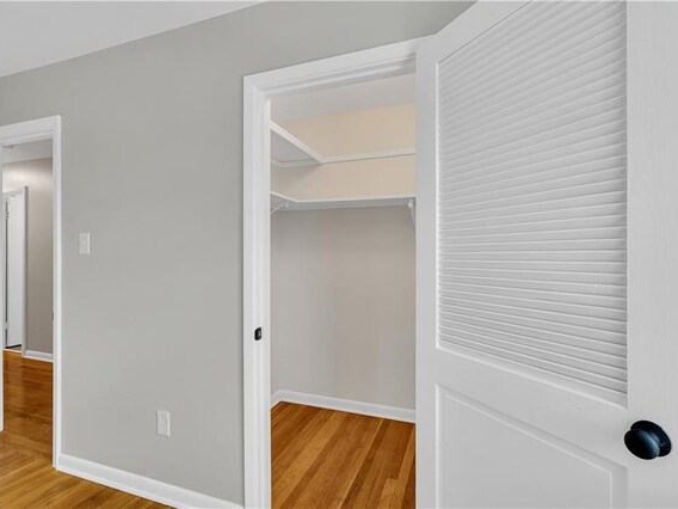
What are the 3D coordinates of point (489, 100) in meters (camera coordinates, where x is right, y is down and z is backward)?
(0.44, -0.44, -1.07)

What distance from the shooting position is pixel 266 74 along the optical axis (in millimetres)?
1608

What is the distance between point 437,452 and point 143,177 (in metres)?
1.81

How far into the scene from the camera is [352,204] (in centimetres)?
259

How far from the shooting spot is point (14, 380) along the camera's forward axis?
3584 mm

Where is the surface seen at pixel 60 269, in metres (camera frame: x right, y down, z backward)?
(-1.57, 0.08, -2.07)

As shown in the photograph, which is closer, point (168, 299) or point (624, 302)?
point (624, 302)

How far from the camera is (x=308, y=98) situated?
8.41ft

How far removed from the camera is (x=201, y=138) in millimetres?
1750

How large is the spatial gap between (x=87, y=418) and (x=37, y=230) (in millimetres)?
3313

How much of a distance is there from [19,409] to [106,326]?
70.9 inches

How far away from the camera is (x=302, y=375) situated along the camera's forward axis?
2.97 metres

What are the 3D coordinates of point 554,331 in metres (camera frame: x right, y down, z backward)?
(0.53, 0.19, -0.92)

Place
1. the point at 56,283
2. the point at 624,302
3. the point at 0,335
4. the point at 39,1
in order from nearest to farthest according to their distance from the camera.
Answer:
the point at 624,302, the point at 39,1, the point at 56,283, the point at 0,335

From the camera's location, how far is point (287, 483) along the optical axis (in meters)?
1.96

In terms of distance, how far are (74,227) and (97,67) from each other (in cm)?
88

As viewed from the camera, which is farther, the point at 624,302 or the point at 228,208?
the point at 228,208

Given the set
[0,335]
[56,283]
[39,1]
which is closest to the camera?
[39,1]

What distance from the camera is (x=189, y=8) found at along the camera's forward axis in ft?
5.45

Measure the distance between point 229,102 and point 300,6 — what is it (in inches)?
19.8

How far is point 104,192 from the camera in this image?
1.96 metres

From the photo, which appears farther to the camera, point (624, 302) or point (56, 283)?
point (56, 283)

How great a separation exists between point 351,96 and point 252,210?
1.35 meters
